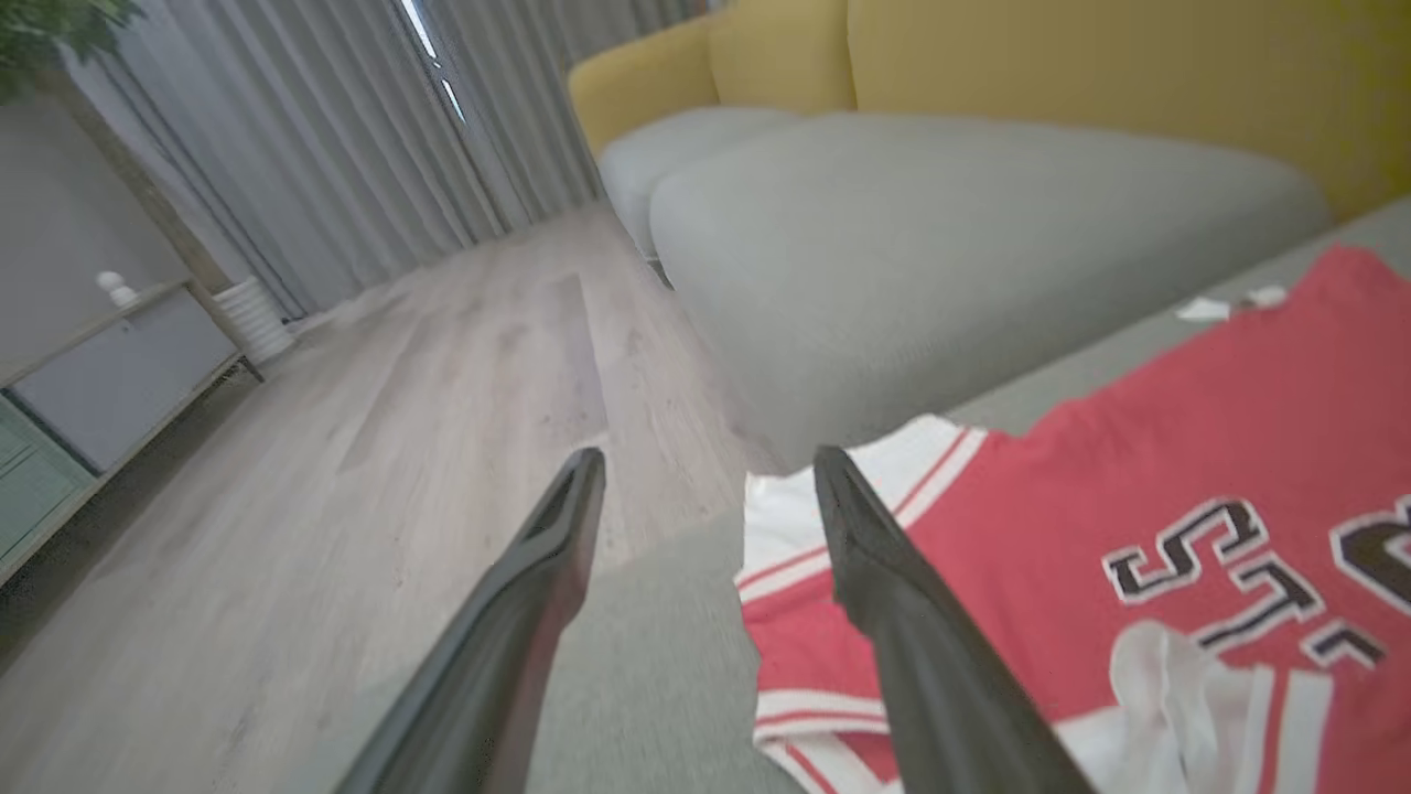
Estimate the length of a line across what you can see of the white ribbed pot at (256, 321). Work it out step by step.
True span ≈ 33.9 cm
Edges: (236, 285), (275, 355)
Span in the image = √((275 − 236)² + (355 − 285)²) = 80 px
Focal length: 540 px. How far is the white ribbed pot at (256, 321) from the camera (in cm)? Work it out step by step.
Depth = focal length × true span / span in the image = 540 × 33.9 / 80 = 228.8 cm
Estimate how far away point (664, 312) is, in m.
1.53
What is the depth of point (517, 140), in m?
3.02
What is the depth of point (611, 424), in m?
1.15
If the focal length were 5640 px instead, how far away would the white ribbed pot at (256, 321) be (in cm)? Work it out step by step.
Depth = focal length × true span / span in the image = 5640 × 33.9 / 80 = 2389.9 cm
